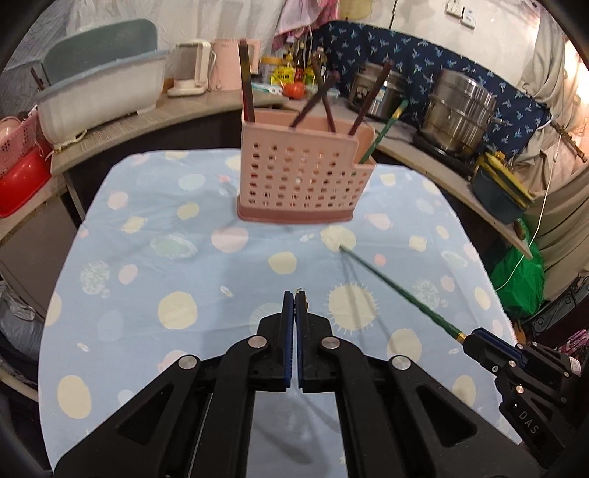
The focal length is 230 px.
- Between the spot at pixel x=427, y=114 and the cloth at x=184, y=257, which is nearer the lens?
- The cloth at x=184, y=257.
- Is the spot at pixel x=151, y=230 farther from the camera than the spot at pixel x=436, y=385, or is it the other way around?
- The spot at pixel x=151, y=230.
- What distance separates the spot at pixel x=274, y=397 from the camera? Answer in cm. Round it. Spell it out.
- Seventeen centimetres.
- what is distance of the spot at pixel x=181, y=274 to the camera
Answer in cm. Round it. Spell it out.
- Twenty-four centimetres.
- Depth-wise, the spot at pixel x=168, y=277 or the spot at pixel x=325, y=191: which comes first?
- The spot at pixel x=168, y=277.
- How far is the spot at pixel x=436, y=385 to the cloth at x=184, y=257? Answer in cm. Round it. Spell it out.
- Twenty-eight centimetres.
- Estimate, in the real 3D scene, the distance from the spot at pixel x=151, y=230 to the spot at pixel x=325, y=191. Answer in cm. Round it. Spell it out.
- Twenty-five centimetres.
